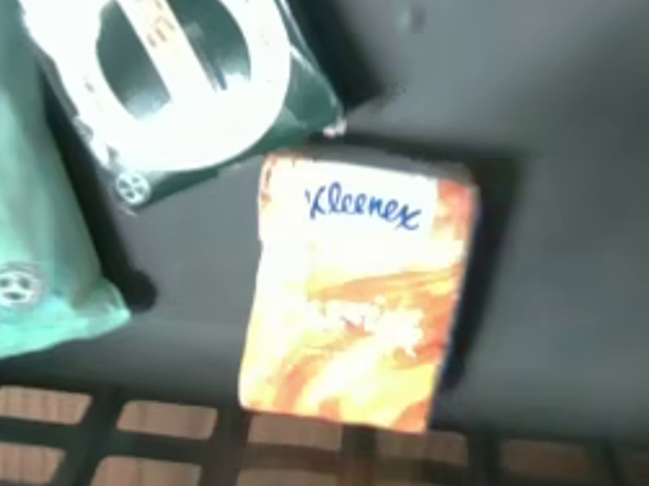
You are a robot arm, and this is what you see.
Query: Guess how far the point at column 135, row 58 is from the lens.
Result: 20.4 cm
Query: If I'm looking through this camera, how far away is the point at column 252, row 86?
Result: 20.4 cm
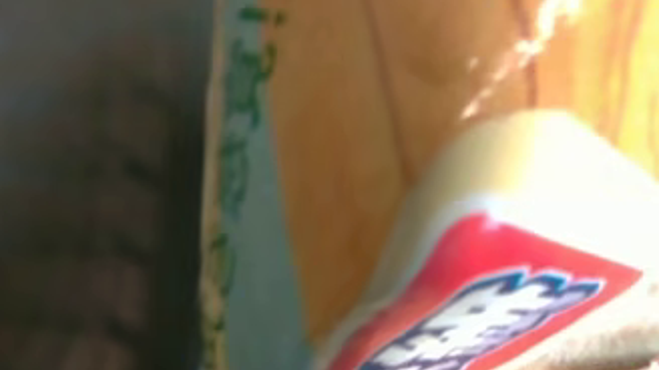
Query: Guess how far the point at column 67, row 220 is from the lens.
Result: 32.8 cm
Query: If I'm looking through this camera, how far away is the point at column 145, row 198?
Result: 32.0 cm
